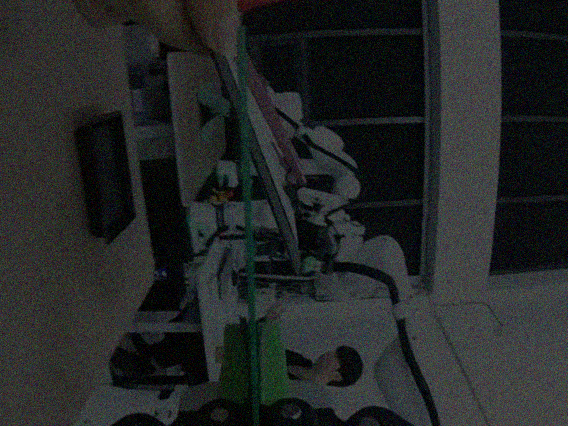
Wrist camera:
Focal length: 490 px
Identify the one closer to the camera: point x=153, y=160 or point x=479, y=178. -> Going with point x=153, y=160.
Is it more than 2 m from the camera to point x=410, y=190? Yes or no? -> Yes
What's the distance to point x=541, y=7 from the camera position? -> The camera is 4.15 m from point x=541, y=7.
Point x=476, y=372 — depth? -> 3.84 m or so.
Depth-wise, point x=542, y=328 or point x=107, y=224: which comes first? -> Closer: point x=107, y=224
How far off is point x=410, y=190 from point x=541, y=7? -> That's roughly 2.36 m.
